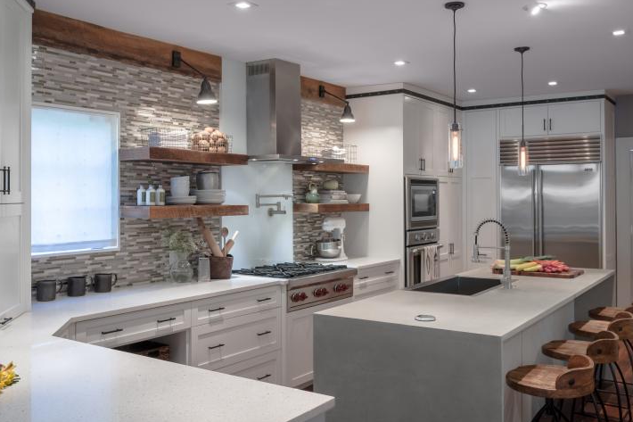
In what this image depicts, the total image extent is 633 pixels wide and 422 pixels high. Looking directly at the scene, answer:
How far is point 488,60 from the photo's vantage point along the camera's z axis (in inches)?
200

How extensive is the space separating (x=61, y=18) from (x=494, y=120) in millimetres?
4970

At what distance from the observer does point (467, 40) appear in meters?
4.44

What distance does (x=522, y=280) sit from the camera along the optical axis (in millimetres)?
4518

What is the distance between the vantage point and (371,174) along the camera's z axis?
248 inches

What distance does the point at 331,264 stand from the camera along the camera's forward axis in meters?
5.45

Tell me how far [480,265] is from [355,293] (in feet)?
7.55

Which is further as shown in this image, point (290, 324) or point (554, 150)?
point (554, 150)

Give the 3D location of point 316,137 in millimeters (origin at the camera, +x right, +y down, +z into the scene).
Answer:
(-5, -716, 6023)

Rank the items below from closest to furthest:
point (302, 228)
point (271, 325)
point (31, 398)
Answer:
point (31, 398)
point (271, 325)
point (302, 228)

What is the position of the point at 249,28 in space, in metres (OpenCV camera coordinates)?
(-0.45, -1.21, 4.07)

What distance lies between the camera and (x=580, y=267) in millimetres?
6667

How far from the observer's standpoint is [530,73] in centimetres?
562

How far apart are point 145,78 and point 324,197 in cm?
217

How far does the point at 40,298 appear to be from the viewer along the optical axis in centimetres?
356

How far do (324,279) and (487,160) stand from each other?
317 cm

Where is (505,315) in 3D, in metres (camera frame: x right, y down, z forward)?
(0.96, 0.53, 3.17)

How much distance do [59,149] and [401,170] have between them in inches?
131

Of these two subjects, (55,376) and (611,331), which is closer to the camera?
(55,376)

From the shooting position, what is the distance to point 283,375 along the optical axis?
4.63m

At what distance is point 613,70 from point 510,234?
2154 mm

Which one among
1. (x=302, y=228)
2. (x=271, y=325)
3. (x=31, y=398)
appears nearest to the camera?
(x=31, y=398)
